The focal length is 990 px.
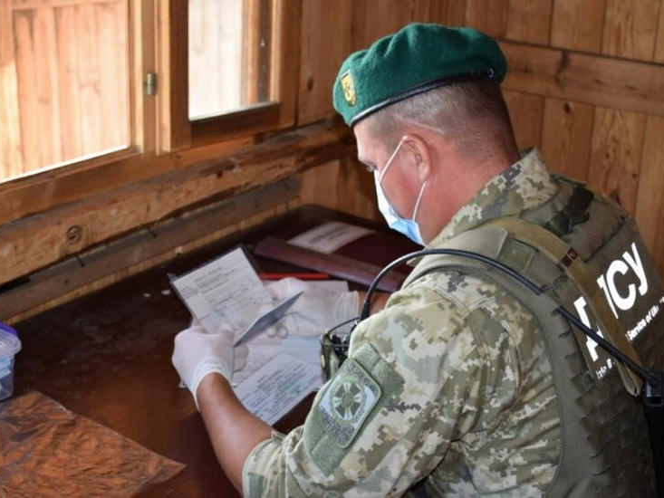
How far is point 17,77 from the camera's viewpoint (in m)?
1.76

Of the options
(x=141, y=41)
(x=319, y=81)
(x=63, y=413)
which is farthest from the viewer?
(x=319, y=81)

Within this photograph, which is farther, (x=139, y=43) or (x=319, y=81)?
(x=319, y=81)

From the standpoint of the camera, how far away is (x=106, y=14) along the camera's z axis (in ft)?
6.27

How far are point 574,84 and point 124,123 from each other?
49.3 inches

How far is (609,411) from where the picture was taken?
1209 millimetres

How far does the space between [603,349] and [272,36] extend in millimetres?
1335

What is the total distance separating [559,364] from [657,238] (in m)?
1.57

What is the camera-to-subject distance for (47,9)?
1775 mm

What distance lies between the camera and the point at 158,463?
1446mm

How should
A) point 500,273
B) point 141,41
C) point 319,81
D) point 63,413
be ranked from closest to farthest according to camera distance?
point 500,273 → point 63,413 → point 141,41 → point 319,81

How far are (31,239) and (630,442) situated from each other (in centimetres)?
109

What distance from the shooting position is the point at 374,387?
115 centimetres

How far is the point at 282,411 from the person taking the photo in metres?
1.60

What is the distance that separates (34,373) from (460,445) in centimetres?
80

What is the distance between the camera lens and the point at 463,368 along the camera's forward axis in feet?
3.71

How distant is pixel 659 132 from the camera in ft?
8.33

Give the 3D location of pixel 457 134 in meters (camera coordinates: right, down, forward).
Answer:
(0.17, -0.15, 1.30)

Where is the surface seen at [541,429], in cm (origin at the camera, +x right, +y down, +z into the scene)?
(25, 22, 118)

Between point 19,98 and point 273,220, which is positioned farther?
point 273,220

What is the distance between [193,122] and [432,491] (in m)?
1.07

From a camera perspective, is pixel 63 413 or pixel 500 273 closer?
pixel 500 273

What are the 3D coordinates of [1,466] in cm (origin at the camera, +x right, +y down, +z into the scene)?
(-47, 31, 141)
